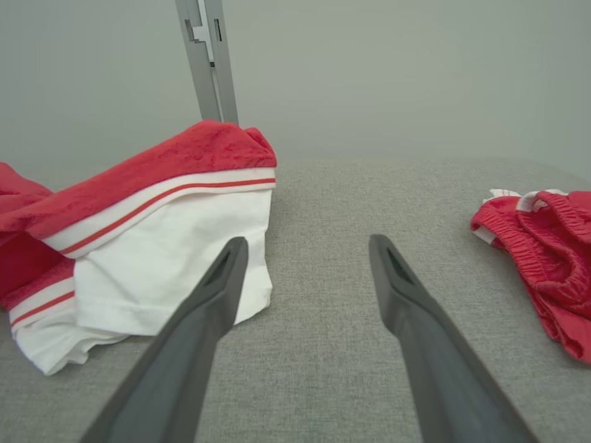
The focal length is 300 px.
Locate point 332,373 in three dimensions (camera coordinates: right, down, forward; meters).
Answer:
(0.020, 0.085, 0.169)

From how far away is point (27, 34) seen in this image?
0.54 meters

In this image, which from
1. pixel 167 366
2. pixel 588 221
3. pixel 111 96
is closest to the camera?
pixel 167 366

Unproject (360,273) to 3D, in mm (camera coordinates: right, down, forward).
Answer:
(48, 39, 224)

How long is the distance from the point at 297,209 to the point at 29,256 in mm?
201

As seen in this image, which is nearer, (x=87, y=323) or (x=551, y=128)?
(x=87, y=323)

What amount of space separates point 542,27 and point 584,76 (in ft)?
0.50

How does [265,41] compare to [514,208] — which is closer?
[514,208]

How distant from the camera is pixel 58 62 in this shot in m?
0.57

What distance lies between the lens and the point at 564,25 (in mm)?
521

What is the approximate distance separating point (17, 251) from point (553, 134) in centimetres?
90.4

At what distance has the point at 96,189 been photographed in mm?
192

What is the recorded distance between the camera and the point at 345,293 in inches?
8.29

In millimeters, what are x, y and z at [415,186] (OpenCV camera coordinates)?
(129, -37, 327)

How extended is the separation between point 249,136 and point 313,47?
1.350 feet

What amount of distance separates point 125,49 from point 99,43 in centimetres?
4.8

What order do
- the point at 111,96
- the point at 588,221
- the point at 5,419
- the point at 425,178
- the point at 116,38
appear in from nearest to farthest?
1. the point at 5,419
2. the point at 588,221
3. the point at 425,178
4. the point at 116,38
5. the point at 111,96

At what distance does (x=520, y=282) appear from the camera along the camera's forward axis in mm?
217

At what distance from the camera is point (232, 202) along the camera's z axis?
232 millimetres

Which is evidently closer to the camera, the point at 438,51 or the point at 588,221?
the point at 588,221

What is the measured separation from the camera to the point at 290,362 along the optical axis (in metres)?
0.17

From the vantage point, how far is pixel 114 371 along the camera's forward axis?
0.17m

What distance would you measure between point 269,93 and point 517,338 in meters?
0.57
